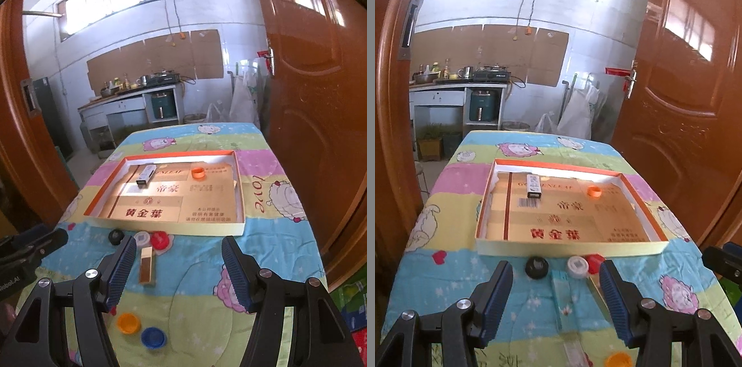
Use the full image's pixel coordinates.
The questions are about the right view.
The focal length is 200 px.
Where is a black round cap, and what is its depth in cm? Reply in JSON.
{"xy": [537, 267], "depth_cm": 24.6}
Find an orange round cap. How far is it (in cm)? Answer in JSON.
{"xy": [618, 363], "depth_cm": 16.6}
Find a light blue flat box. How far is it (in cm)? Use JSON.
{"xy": [563, 293], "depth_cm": 22.5}
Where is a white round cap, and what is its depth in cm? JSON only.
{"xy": [578, 265], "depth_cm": 25.7}
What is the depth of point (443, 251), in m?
0.238
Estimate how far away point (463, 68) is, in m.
1.482
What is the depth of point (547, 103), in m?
1.910
